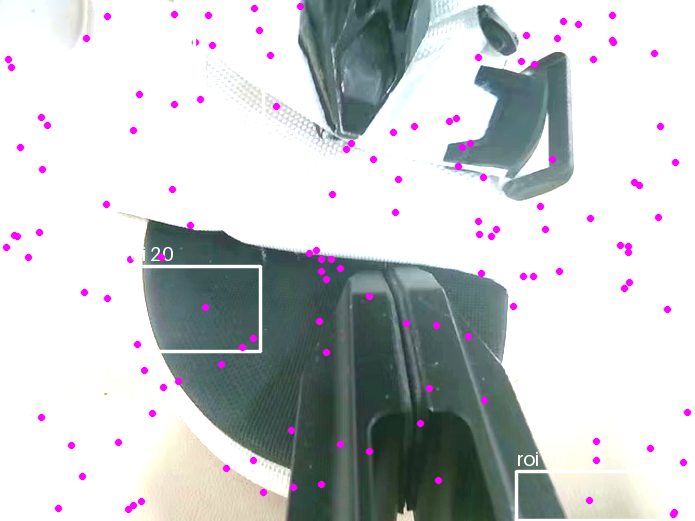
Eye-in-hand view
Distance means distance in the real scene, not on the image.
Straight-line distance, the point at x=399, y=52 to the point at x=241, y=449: 90 millimeters.
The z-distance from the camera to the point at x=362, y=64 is 91 millimeters.
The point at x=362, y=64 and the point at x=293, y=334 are 61 millimeters apart.
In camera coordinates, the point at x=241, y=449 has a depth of 89 millimeters.
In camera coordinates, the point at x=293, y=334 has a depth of 98 millimeters.
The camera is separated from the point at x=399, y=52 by 90 millimeters.
